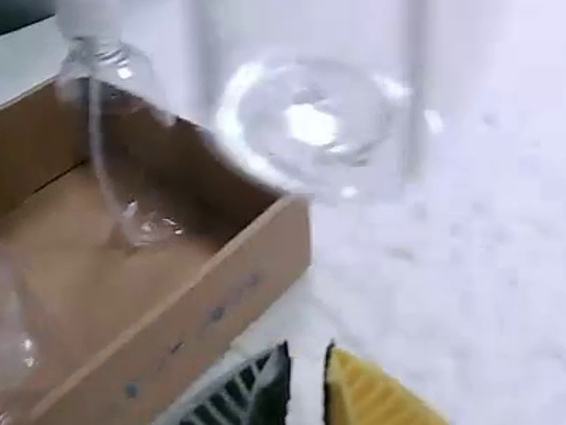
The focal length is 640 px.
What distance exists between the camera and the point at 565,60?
1.337 feet

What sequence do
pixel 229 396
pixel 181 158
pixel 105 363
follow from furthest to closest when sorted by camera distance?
pixel 181 158 → pixel 105 363 → pixel 229 396

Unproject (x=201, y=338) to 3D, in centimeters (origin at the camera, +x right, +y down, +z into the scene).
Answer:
(-3.3, 5.2, 26.3)

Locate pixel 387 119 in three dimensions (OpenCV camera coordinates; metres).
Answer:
(0.062, -0.056, 0.380)

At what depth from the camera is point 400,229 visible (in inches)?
12.36

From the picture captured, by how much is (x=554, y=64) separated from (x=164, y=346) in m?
0.309

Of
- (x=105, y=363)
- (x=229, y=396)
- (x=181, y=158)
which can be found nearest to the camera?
(x=229, y=396)

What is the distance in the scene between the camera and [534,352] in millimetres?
258

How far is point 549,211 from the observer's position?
0.314 m

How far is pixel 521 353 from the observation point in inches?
10.17

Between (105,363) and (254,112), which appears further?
(254,112)

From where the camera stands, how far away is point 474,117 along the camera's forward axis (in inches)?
14.68

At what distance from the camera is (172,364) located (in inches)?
10.08

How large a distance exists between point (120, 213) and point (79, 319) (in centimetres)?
6.6

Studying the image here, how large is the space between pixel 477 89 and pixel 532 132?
1.97 inches

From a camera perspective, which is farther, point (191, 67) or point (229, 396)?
point (191, 67)

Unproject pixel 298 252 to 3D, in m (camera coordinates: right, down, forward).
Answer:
(0.007, 0.018, 0.292)

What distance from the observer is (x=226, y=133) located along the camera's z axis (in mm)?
384

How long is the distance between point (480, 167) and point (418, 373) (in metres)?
0.135

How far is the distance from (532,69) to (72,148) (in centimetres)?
28.3

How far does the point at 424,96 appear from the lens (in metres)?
0.393

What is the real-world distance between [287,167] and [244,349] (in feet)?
0.387
